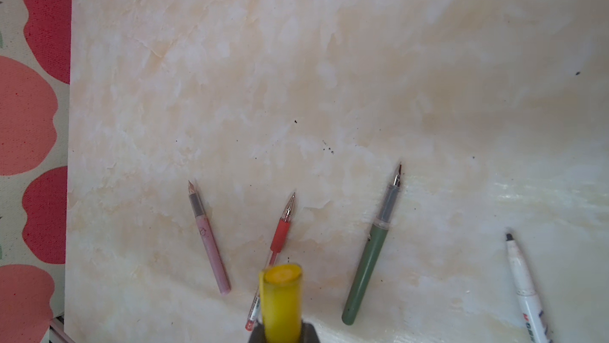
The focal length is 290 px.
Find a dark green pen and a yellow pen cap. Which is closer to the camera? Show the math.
Dark green pen: pixel (381, 225), depth ≈ 21.0 cm
Yellow pen cap: pixel (281, 280), depth ≈ 8.1 cm
Compare the depths: 8.1 < 21.0
Closer to the camera: yellow pen cap
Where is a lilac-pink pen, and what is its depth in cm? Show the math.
Pixel: (202, 219)
Opposite edges: (189, 182), (226, 293)
Apparent span = sqrt((226 - 189)^2 + (293 - 182)^2) = 117 px
True span ≈ 12.3 cm
Distance from the camera = focal length * true span / apparent span = 290 * 12.3 / 117 = 30.5 cm
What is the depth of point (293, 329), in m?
0.082
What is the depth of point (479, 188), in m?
0.184
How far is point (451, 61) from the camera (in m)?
0.192
